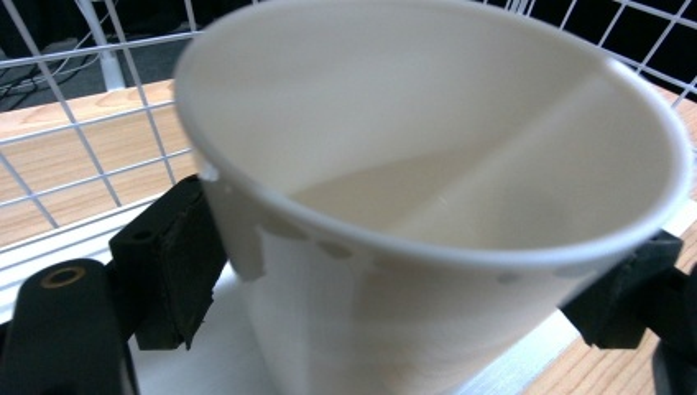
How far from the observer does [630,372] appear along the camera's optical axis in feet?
0.481

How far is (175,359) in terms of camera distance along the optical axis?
0.398 feet

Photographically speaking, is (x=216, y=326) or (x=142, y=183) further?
(x=142, y=183)

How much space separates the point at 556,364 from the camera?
0.479ft

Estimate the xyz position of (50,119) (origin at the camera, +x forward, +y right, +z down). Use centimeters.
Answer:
(23.6, -20.0, -5.2)

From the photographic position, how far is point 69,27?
154.5 cm

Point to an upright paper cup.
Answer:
(428, 204)

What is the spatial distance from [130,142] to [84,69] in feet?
5.310

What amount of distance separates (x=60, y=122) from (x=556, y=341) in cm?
30.7

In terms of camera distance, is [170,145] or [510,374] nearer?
[510,374]

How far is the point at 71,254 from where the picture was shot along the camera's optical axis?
0.146 metres

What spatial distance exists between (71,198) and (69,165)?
3.3cm

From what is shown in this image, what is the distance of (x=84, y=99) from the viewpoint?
0.841 ft

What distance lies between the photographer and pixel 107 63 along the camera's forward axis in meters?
1.487

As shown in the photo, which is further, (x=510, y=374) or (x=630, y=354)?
(x=630, y=354)

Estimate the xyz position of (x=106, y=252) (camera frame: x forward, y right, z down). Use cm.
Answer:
(14.7, -10.1, 2.3)

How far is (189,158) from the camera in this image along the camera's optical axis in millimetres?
210

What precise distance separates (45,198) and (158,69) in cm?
168.1
